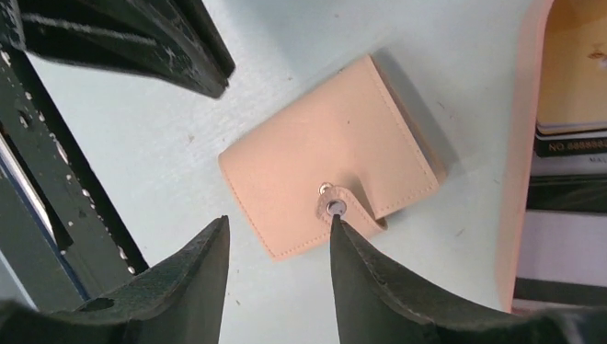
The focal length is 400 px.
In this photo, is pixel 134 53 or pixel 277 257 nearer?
pixel 134 53

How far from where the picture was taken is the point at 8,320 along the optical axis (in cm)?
3.1

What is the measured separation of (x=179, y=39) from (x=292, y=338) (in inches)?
8.20

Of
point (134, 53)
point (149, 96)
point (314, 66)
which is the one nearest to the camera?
point (134, 53)

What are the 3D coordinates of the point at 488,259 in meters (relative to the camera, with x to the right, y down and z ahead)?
(0.101, 0.048, 0.220)

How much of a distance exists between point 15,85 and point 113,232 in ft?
0.422

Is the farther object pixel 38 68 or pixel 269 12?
pixel 38 68

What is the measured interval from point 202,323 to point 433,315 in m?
0.054

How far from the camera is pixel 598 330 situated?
0.033 meters

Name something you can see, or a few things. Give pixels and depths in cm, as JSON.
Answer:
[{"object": "holder", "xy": [331, 167], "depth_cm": 20.8}, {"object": "peach tray", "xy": [523, 143], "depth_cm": 16.5}]

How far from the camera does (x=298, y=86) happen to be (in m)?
0.223

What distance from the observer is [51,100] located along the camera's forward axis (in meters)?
0.276

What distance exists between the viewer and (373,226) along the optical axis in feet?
0.688

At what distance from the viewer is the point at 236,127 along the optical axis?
240mm

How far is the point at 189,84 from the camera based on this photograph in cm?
17.3

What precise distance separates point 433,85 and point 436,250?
0.091 metres

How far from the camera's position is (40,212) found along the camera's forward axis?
0.992ft

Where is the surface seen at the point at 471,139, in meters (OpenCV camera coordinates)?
(0.085, -0.017, 0.207)
